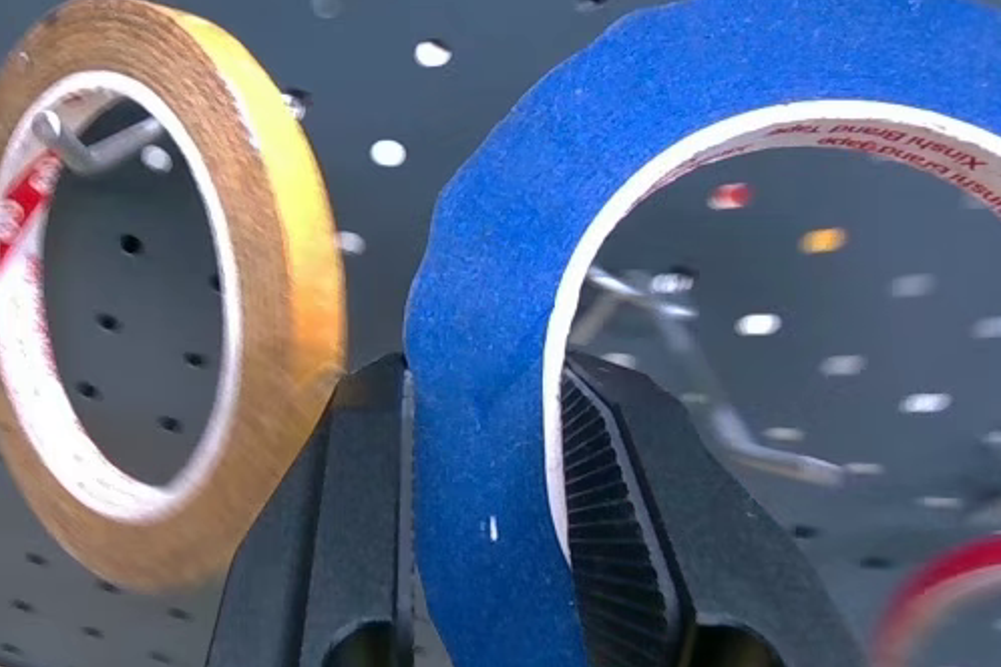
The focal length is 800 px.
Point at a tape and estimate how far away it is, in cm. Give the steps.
Position in the image: (99, 53)
Edge pixels: (134, 0), (171, 585)
Size in pixels = √((171 − 134)² + (585 − 0)²) = 586 px
Real size ≈ 10.3 cm
Depth = focal length × real size ÷ size in pixels = 800 × 10.3 ÷ 586 = 14.1 cm
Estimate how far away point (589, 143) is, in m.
0.097
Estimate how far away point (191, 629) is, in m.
0.252
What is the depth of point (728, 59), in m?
0.096
